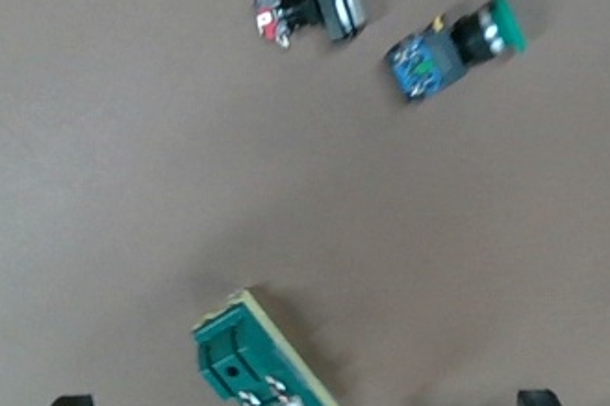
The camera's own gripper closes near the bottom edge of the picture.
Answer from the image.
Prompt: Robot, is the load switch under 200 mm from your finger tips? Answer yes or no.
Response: no

